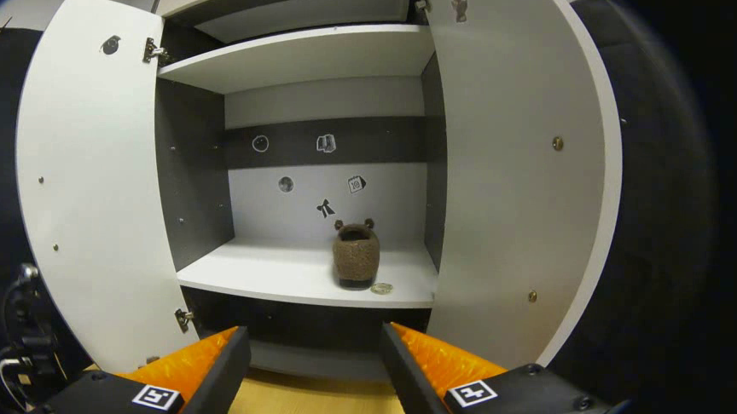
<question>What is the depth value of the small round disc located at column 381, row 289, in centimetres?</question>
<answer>43.0 centimetres</answer>
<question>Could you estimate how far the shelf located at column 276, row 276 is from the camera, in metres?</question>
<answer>0.462 metres</answer>
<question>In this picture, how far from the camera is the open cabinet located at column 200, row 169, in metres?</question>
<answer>0.511 metres</answer>
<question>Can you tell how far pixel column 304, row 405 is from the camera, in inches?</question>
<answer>15.9 inches</answer>
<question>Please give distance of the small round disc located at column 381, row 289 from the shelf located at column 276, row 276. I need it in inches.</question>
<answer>7.6 inches</answer>
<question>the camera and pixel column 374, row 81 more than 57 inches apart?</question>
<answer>no</answer>
